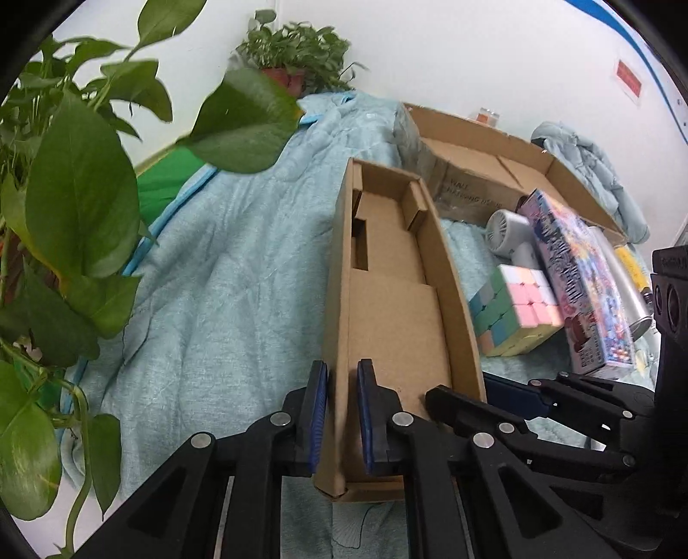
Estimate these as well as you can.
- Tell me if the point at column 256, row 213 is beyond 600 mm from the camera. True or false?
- false
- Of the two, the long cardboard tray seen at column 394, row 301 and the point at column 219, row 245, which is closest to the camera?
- the long cardboard tray seen at column 394, row 301
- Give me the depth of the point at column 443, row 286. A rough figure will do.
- roughly 203 mm
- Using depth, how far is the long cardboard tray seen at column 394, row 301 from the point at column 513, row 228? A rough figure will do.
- roughly 228 mm
